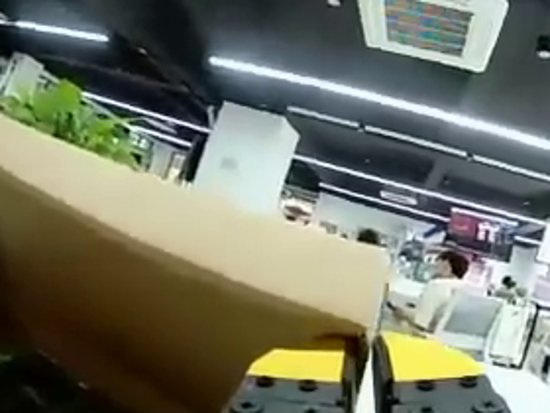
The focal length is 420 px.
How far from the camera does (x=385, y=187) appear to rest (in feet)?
16.297

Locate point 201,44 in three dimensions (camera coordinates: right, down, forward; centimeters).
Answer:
(-83.1, -168.3, 411.4)

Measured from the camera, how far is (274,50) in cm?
376.1

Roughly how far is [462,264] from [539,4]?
1.886 m

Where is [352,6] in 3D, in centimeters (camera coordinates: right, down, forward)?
(54.0, -146.4, 274.6)

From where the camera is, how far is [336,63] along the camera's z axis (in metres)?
3.628

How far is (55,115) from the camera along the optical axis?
0.713 m

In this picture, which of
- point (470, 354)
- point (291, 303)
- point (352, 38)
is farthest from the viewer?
point (352, 38)

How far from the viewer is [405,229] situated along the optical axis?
15.870 feet

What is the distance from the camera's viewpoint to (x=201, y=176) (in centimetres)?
531.8

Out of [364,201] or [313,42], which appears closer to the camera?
[313,42]

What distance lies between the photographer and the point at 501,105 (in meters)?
3.281

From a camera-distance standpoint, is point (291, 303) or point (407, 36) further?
point (407, 36)

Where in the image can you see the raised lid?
(142, 270)

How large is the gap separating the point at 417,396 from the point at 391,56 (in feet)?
11.471

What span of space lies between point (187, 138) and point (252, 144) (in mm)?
932

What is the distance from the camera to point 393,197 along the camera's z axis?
491.8 centimetres

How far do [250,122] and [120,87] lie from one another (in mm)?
1924
